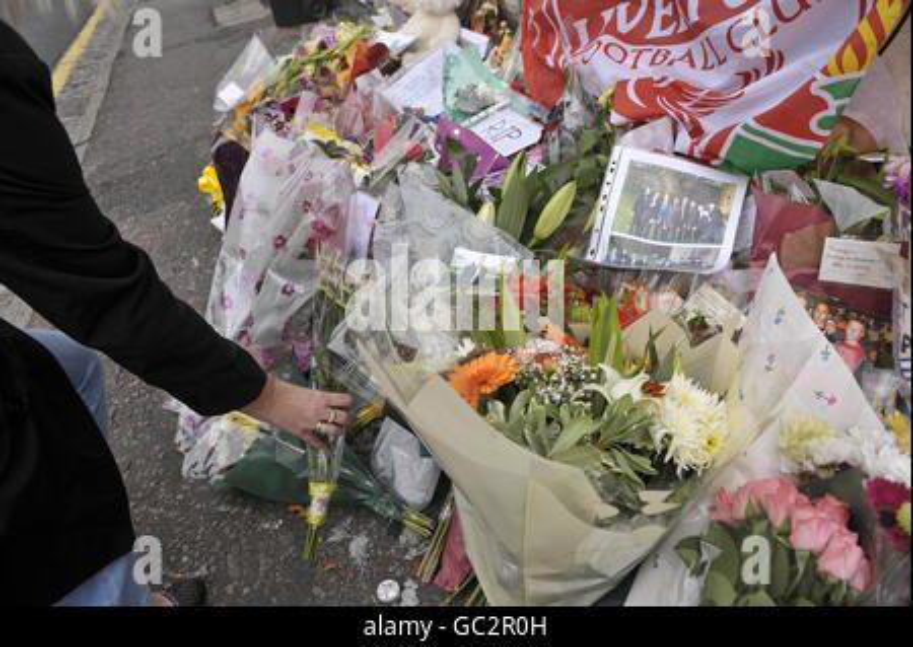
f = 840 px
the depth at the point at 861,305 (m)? It's roughly 1.169 m from the lens.
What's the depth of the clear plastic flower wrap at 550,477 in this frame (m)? Approximately 0.896 m.
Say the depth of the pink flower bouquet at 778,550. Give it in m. Estimated at 0.865 m.
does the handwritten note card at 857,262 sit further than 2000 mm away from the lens No
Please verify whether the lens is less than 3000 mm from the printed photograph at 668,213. Yes
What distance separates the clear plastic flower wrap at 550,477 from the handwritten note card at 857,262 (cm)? It comes to 58.0 cm.
